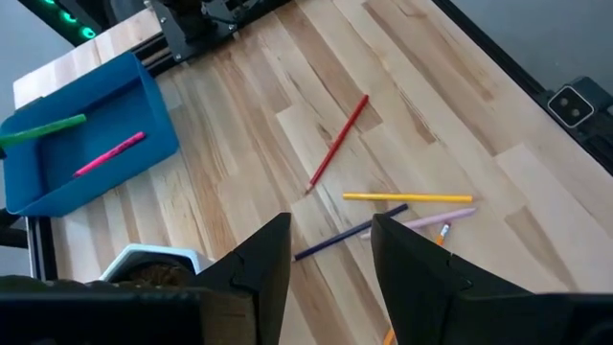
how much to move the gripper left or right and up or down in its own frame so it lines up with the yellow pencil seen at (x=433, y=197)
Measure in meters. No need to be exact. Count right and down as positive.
[0.15, 0.11]

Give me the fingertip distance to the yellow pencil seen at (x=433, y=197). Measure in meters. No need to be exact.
0.33

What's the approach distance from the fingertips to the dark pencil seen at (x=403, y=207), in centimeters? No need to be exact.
27

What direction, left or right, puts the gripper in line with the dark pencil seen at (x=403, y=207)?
right

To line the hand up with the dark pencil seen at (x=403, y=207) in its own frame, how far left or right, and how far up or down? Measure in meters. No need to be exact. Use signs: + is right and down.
[0.11, 0.12]

